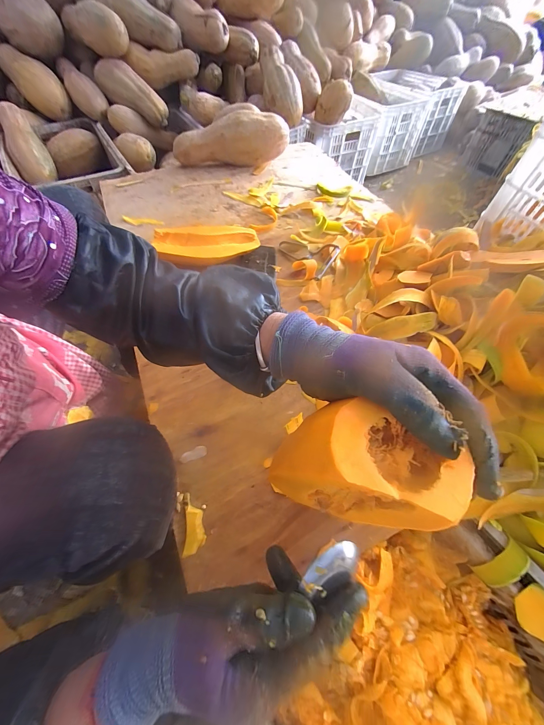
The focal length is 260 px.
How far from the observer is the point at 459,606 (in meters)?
0.359

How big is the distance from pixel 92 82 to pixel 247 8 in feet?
2.034

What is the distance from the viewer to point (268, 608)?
0.172 meters

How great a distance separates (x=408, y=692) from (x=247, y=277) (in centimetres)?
48.1

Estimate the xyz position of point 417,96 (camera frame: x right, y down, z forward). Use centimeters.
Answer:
(69.4, -126.7, 124.5)

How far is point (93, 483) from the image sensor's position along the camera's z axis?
19.7 cm

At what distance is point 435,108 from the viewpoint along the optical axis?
137.9cm

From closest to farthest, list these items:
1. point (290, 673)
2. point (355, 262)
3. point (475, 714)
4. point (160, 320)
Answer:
point (290, 673) → point (160, 320) → point (475, 714) → point (355, 262)

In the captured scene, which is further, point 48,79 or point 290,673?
point 48,79

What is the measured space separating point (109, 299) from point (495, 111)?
79.17 inches

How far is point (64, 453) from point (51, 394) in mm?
205

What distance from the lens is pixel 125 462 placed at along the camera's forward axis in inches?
8.40

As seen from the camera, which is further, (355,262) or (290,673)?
(355,262)

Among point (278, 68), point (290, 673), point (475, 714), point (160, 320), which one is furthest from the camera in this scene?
point (278, 68)

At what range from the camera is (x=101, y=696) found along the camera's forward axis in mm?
170

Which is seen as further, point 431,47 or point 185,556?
point 431,47

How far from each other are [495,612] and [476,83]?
2267mm

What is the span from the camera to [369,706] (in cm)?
29.7

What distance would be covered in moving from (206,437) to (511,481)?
432mm

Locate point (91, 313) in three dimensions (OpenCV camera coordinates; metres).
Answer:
(-0.161, -0.044, 0.233)

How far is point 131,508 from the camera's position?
0.684 feet

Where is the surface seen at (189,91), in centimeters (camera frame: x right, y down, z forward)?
(-30.6, -100.4, 96.6)

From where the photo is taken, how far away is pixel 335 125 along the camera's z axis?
102.6 centimetres
